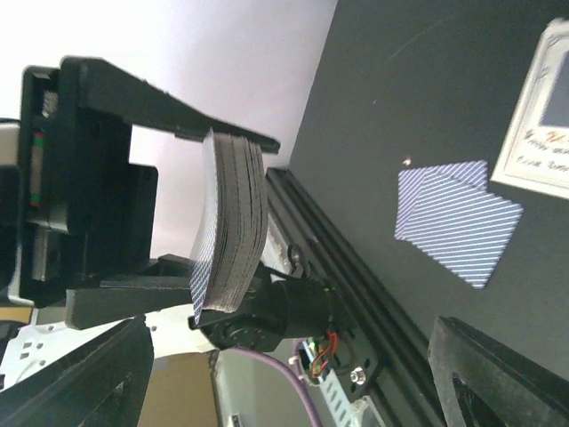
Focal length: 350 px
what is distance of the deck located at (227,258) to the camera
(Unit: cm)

11.4 cm

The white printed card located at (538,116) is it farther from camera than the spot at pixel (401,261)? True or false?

false

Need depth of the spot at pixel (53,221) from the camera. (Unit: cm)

14.0 cm

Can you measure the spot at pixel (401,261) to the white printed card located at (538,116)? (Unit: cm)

15.5 cm

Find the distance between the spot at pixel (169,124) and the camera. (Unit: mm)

137 mm

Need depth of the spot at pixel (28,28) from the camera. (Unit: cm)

43.8 cm

